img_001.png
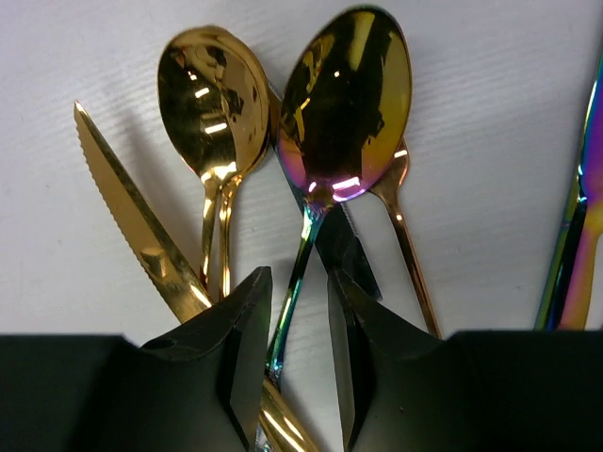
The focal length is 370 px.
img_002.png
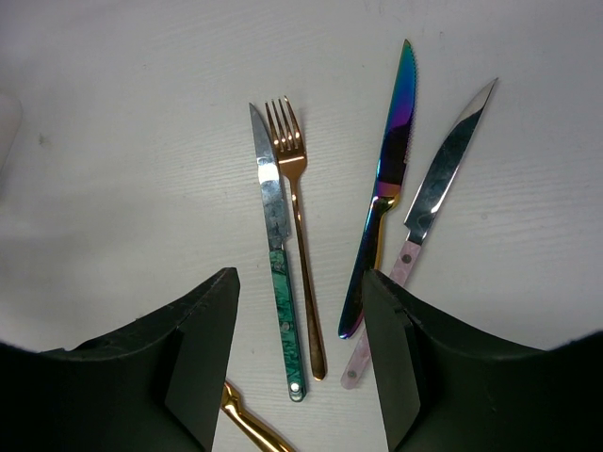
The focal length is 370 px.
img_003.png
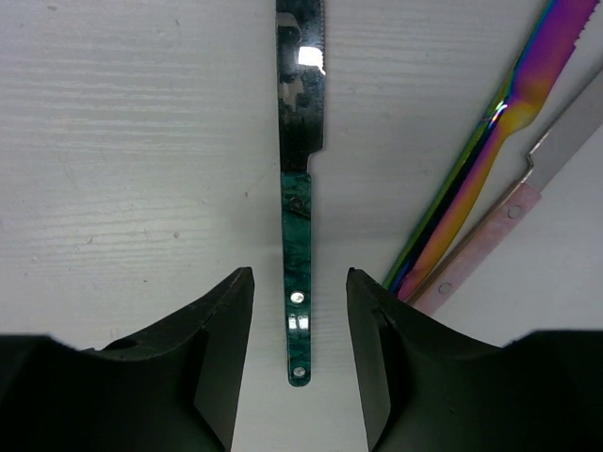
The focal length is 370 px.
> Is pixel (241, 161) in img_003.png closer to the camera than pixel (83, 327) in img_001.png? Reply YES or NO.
YES.
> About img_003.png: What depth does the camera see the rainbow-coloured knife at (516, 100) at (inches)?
5.6 in.
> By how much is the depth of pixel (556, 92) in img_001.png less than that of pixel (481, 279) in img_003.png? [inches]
2.1 in.
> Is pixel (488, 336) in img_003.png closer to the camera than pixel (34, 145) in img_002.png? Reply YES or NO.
YES.
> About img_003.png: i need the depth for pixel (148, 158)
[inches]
5.7 in.
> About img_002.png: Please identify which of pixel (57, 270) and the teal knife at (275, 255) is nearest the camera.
The teal knife at (275, 255).
